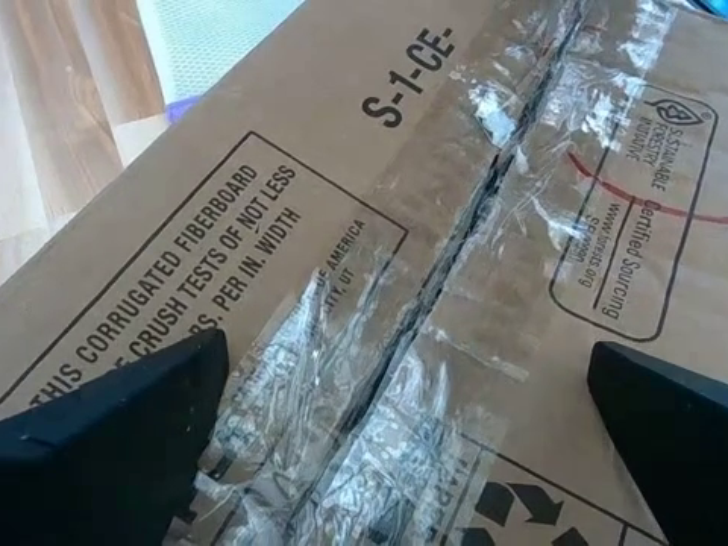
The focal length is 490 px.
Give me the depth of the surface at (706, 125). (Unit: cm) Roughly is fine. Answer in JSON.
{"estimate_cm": 15}
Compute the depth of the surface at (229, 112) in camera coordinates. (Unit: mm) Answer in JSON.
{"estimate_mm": 131}
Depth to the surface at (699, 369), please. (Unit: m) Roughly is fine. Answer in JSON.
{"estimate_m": 0.11}
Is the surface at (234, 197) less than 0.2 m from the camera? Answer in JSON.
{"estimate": true}
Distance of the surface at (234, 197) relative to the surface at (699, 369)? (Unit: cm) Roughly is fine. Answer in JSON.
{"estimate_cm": 12}
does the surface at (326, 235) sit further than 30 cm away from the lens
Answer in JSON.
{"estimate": false}
